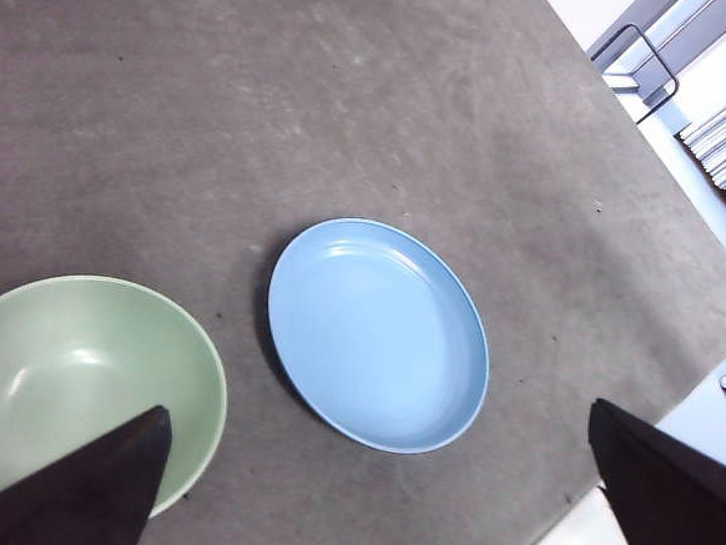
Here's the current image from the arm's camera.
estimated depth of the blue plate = 46.6 centimeters.
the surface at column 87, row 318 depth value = 33.9 centimeters.
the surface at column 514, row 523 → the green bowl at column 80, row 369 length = 33.7 centimeters.
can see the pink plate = False.
